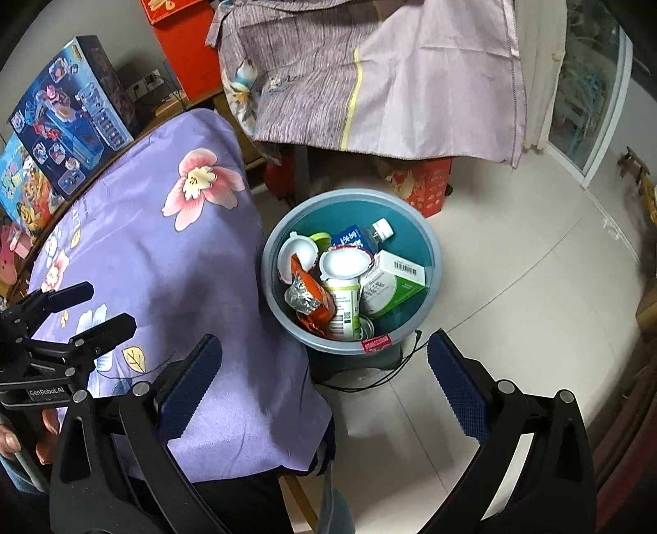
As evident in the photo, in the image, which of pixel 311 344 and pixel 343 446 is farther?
pixel 343 446

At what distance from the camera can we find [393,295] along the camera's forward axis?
1.164 ft

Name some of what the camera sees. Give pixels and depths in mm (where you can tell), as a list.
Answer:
- black cable [370, 386]
- blue-grey trash bin [435, 263]: 289 mm
- green-and-white carton [394, 284]: 328 mm
- red box [427, 185]: 696 mm
- draped lilac cloth [411, 90]: 401 mm
- plastic bottle [376, 234]: 368 mm

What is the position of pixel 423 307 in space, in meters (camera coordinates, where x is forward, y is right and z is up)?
(0.264, 0.110, -0.048)

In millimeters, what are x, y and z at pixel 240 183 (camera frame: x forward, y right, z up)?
(370, -134, 129)

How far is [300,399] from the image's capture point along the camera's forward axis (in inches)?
10.02

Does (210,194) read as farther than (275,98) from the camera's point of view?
No

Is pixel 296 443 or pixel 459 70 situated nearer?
pixel 296 443

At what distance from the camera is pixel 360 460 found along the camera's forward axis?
20.09 inches

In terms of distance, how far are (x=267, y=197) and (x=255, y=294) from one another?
835 millimetres

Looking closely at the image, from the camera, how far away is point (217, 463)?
0.547ft

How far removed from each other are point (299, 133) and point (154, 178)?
31.6cm

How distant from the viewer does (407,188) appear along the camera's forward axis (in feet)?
2.644

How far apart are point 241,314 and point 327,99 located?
0.483 metres

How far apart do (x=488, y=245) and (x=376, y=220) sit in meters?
0.610

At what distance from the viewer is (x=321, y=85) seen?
0.480 meters

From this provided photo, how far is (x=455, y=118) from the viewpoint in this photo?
0.403 m

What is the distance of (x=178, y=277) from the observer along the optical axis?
0.849 feet
